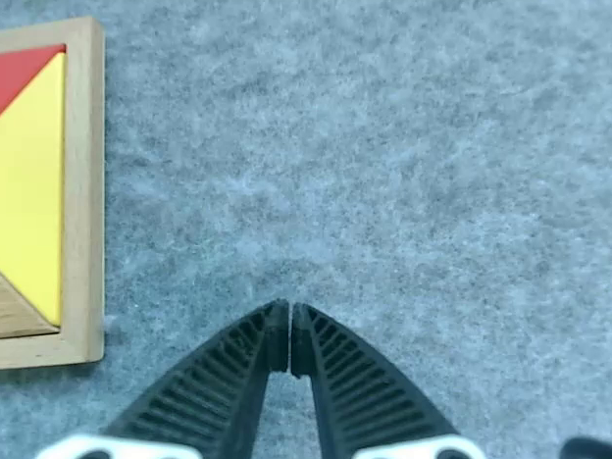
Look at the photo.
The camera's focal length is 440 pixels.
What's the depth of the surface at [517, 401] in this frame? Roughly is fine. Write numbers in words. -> Thirteen centimetres.
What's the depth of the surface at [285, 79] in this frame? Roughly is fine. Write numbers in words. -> Fifteen centimetres.
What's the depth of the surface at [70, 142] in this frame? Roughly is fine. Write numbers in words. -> Fifteen centimetres.
